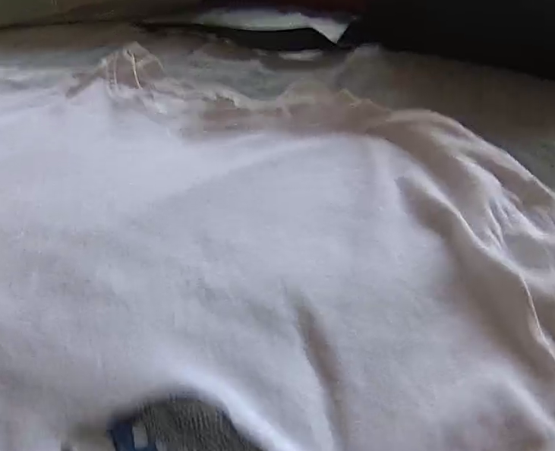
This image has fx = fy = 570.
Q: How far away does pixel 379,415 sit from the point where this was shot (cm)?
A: Approx. 16.8cm.
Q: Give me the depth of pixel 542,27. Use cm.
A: Approx. 46.1cm.
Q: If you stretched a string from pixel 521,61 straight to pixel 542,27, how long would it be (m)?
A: Approx. 0.050m.
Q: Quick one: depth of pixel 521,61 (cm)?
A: Approx. 50.5cm.
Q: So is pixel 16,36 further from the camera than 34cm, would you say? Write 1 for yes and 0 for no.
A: 1
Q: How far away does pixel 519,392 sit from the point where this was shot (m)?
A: Approx. 0.175m.
